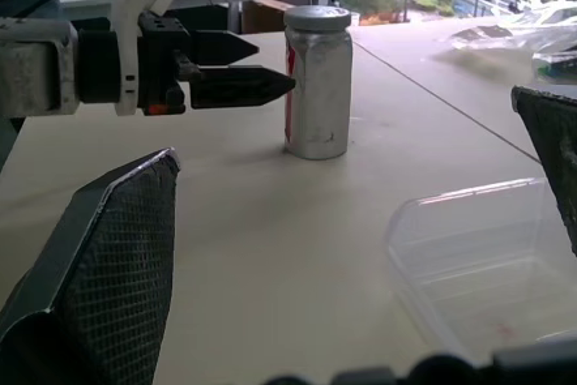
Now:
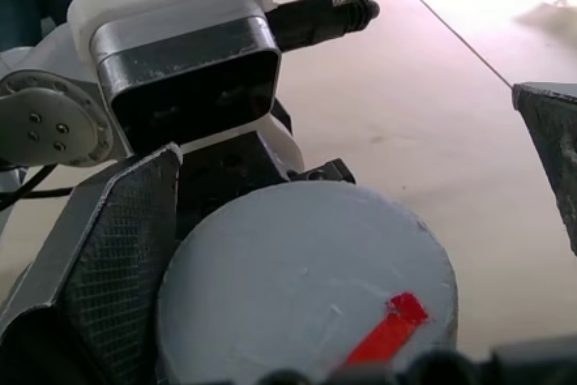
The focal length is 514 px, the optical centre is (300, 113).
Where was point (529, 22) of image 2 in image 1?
[441, 59]
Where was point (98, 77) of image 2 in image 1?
moved
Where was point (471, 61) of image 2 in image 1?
[400, 77]
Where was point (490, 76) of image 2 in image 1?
[415, 85]
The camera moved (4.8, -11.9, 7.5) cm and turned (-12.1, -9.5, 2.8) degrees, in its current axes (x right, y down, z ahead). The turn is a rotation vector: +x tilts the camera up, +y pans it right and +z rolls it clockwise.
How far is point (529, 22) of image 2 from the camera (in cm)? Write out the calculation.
In image 1: (441, 59)
Lens distortion: small
With the camera's turn undone = (441, 59) rotated by (12.1, 9.5, -2.8) degrees = (542, -73)
Disparity in y = -73 - 22 = -95 px
Pixels from centre = -73 - 113 = -186 px
Depth = (focal length * move down - pixels from centre * move ahead) / disparity = (514 * (-11.9) - (-186) * 7.5) / (-95) = (-6116.6 - (-1395)) / (-95) = -4721.6 / (-95) = 49.7 cm
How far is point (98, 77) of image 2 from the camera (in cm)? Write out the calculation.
In image 1: it moved, so can't triangulate
Depth by eye ≈ 11.4 cm
